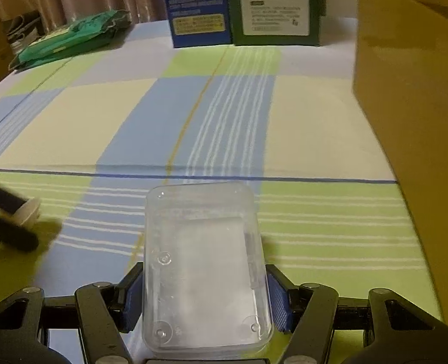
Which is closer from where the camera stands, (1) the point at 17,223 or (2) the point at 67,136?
(1) the point at 17,223

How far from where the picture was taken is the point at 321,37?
452mm

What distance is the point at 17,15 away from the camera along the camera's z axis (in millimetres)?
1327

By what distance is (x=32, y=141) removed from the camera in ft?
1.030

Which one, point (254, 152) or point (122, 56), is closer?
point (254, 152)

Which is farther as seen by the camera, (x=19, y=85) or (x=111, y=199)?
(x=19, y=85)

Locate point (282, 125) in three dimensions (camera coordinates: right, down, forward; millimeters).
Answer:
(54, -52, 287)

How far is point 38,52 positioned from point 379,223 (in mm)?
598

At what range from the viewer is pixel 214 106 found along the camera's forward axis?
0.320 meters

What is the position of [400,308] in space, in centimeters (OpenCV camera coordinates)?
(4.9, 3.4, 7.4)

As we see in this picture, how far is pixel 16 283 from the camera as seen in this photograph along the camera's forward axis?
18.4 cm

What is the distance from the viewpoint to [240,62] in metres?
0.397

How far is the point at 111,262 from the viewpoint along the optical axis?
0.195m

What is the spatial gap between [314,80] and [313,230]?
8.35 inches

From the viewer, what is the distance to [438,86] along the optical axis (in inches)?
5.65

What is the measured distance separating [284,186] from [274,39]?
284 mm

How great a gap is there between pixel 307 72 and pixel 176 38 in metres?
0.210
